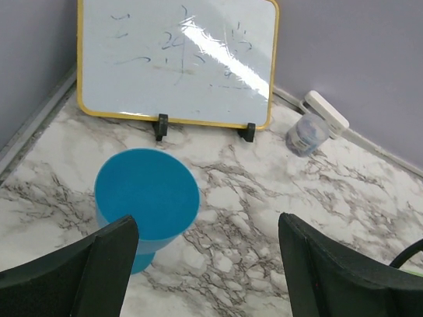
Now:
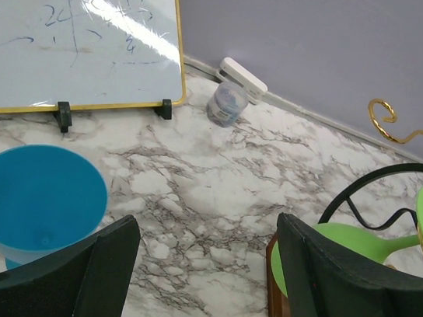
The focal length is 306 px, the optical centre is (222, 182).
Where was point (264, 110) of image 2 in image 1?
[342, 146]
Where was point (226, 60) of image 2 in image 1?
[311, 93]
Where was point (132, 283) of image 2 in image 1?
[194, 288]
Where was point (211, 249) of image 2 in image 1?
[272, 272]
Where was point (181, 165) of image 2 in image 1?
[255, 187]
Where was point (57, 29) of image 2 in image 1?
[170, 53]
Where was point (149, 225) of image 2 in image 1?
[217, 238]
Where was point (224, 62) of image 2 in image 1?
[309, 95]
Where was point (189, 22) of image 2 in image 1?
[282, 54]
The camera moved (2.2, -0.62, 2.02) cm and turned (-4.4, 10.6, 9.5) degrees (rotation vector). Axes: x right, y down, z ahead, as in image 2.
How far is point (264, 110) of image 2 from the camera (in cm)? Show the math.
In image 1: (342, 146)
Lens distortion: small
Corrected for the turn = (342, 146) rotated by (4.4, -10.6, -9.5) degrees = (273, 110)
Disparity in x = 273 − 264 = 9 px, too small to triangulate
Depth by eye ≈ 62.3 cm
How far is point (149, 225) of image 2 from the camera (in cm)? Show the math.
In image 1: (217, 238)
Lens distortion: small
Corrected for the turn = (217, 238) rotated by (4.4, -10.6, -9.5) degrees = (168, 220)
Disparity in x = 168 − 149 = 19 px
Pixels from centre = 168 − 222 = -54 px
Depth = (focal length × move right − pixels from centre × move ahead) / disparity = (306 × 2.2 − (-54) × 2.02) / 19 = (673.2 − (-109.08)) / 19 = 782.28 / 19 = 41.2 cm
